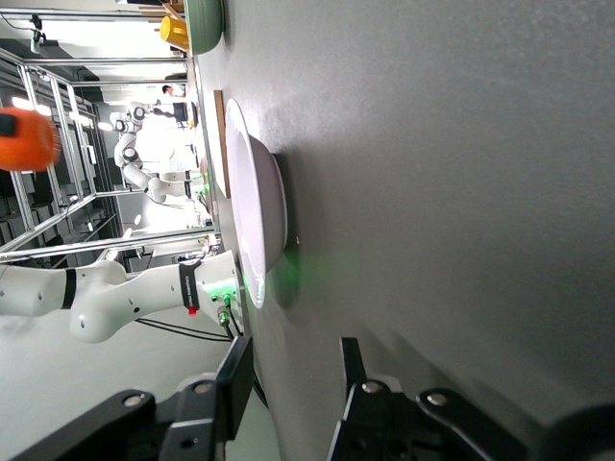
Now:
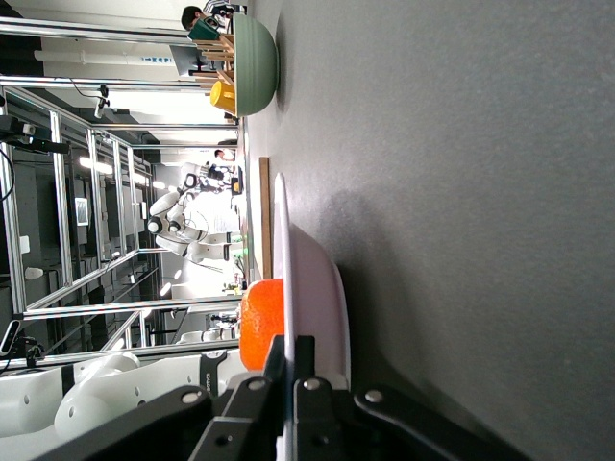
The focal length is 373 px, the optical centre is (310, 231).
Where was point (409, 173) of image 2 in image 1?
[293, 89]
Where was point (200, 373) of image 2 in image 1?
[180, 280]
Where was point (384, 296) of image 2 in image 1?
[290, 156]
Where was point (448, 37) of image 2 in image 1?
[299, 26]
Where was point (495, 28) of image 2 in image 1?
[308, 27]
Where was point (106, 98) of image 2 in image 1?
[40, 30]
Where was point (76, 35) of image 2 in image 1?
out of view
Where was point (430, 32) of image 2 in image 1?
[294, 20]
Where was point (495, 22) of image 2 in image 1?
[308, 25]
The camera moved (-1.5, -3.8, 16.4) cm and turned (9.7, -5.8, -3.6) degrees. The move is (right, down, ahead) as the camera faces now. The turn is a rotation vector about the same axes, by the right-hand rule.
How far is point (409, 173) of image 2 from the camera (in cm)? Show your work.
Match in image 1: (293, 89)
Lens distortion: small
Without the rotation = (293, 89) rotated by (-9.7, 5.8, 3.6) degrees = (337, 158)
Disparity in x = 337 - 409 = -72 px
Pixels from centre = 337 - 310 = 27 px
Depth = (focal length · move right - pixels from centre · move ahead) / disparity = (373 · (-1.5) - 27 · 16.4) / (-72) = (-559.5 - 442.8) / (-72) = -1002.3 / (-72) = 13.9 cm
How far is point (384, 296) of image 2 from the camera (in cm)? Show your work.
Match in image 1: (290, 156)
Lens distortion: small
Without the rotation = (290, 156) rotated by (-9.7, 5.8, 3.6) degrees = (331, 220)
Disparity in y = 220 - 296 = -76 px
Pixels from centre = 220 - 231 = -11 px
Depth = (focal length · move down - pixels from centre · move ahead) / disparity = (373 · (-3.8) - (-11) · 16.4) / (-76) = (-1417.4 - (-180.4)) / (-76) = -1237 / (-76) = 16.3 cm
